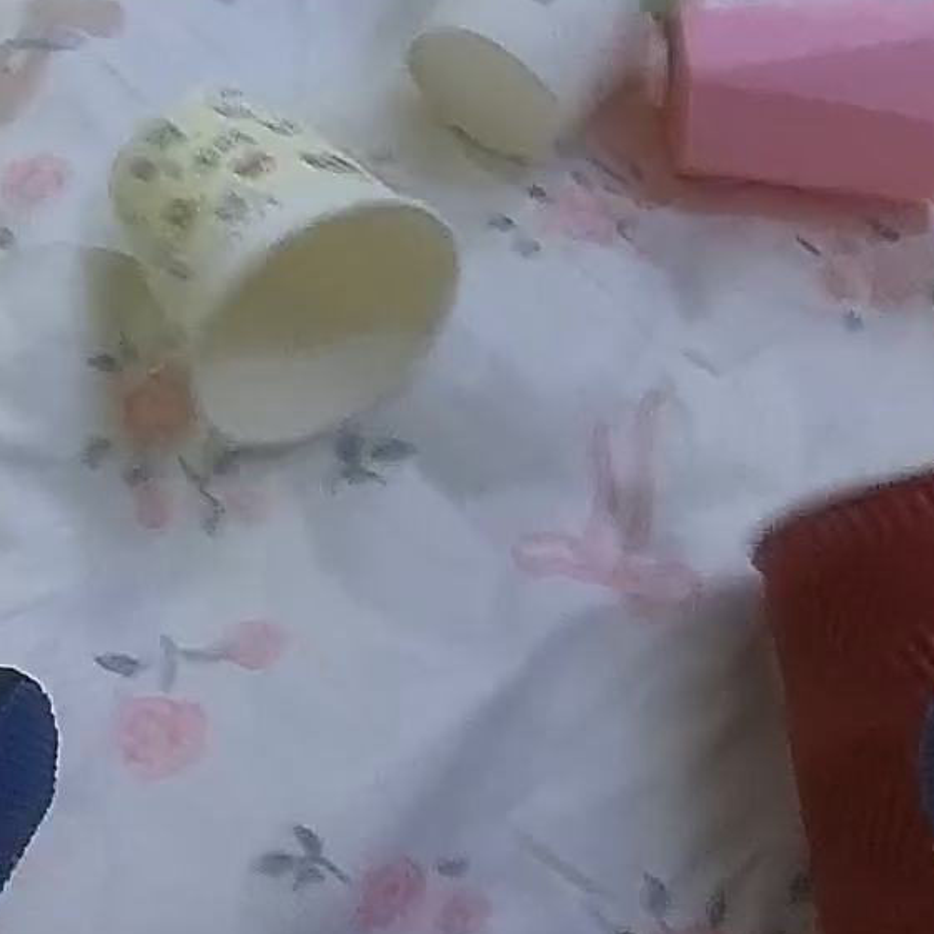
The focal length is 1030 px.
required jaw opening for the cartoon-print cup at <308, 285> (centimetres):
6
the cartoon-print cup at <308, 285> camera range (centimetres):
23
